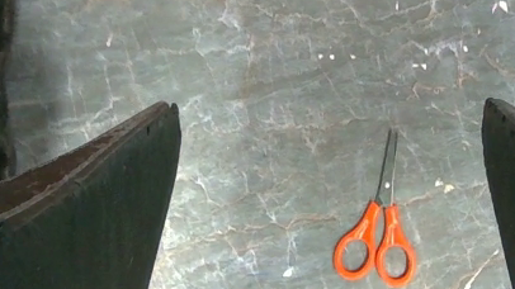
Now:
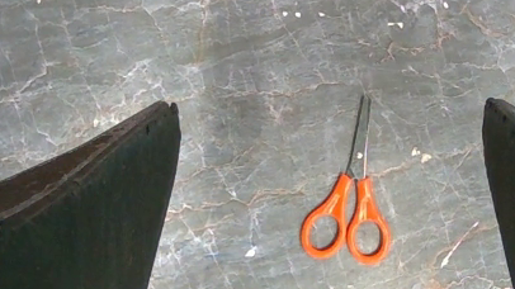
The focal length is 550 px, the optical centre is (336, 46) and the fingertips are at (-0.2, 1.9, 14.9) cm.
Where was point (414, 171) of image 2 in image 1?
[437, 201]
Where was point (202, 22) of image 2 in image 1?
[247, 63]
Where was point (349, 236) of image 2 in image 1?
[378, 259]
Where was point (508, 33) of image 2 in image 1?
out of view
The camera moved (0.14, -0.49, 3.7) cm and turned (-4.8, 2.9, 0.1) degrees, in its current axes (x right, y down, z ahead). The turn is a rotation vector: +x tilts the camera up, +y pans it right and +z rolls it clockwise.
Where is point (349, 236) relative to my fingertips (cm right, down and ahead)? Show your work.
In image 1: (378, 259)
Lens distortion: small
With the camera's turn undone = (378, 259) rotated by (4.8, -2.9, -0.1) degrees = (350, 207)
Parallax in y = 207 - 236 = -29 px
Pixels from centre = 207 - 46 = 161 px
Depth = (focal length * move down - pixels from centre * move ahead) / parallax = (550 * (-0.49) - 161 * 3.7) / (-29) = (-269.5 - 595.7) / (-29) = -865.2 / (-29) = 29.8 cm
Right of the camera = (x - centre x) * depth / focal length = (349 - 336) * 29.8 / 550 = 0.7 cm
Down from the camera = (y - centre y) * depth / focal length = (236 - 46) * 29.8 / 550 = 10.3 cm
Offset = (right, down, depth) - fingertips = (0.7, 10.3, 29.8) - (-0.2, 1.9, 14.9) = (0.9, 8.4, 14.9) cm
Is that point where the fingertips would close? no
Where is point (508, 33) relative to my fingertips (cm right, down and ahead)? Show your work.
In image 1: out of view, so can't triangulate
Depth by eye ≈ 33.8 cm
Right of the camera = (x - centre x) * depth / focal length = (508 - 336) * 33.8 / 550 = 10.6 cm
Down from the camera = (y - centre y) * depth / focal length = (33 - 46) * 33.8 / 550 = -0.8 cm
Offset = (right, down, depth) - fingertips = (10.6, -0.8, 33.8) - (-0.2, 1.9, 14.9) = (10.8, -2.7, 18.9) cm
Is that point where the fingertips would close? no
